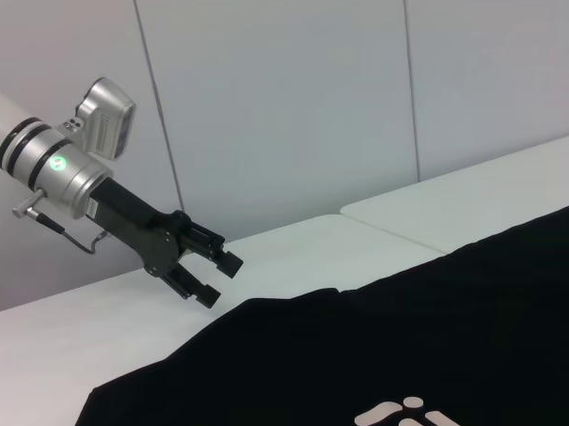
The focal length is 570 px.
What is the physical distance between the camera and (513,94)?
991 mm

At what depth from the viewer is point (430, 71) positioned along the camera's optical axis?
919mm

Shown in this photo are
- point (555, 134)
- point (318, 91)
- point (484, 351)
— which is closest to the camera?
point (484, 351)

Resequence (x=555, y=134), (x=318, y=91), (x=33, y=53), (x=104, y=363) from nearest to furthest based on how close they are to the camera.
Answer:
(x=104, y=363) → (x=33, y=53) → (x=318, y=91) → (x=555, y=134)

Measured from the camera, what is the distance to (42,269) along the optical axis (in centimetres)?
77.0

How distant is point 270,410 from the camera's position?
41.1cm

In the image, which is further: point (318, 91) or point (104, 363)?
point (318, 91)

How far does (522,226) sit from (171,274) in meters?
0.414

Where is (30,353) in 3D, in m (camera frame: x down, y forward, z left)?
(0.138, 0.570, 0.249)

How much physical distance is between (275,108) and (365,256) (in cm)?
28.8

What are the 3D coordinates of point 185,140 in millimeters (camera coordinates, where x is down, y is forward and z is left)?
(-102, 804, 139)

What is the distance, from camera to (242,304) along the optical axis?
22.75 inches

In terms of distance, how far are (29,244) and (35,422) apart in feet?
1.174

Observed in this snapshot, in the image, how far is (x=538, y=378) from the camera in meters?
0.401

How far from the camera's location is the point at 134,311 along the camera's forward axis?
2.049 ft

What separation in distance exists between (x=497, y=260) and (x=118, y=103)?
0.411 meters

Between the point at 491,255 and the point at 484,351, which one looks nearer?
the point at 484,351

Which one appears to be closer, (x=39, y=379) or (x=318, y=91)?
(x=39, y=379)

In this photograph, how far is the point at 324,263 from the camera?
0.668 meters

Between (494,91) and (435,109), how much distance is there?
0.120 meters

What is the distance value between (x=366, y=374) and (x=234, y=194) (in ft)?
1.510

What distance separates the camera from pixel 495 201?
2.574 feet

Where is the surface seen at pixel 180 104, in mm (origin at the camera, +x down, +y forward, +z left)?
(-149, 791, 144)
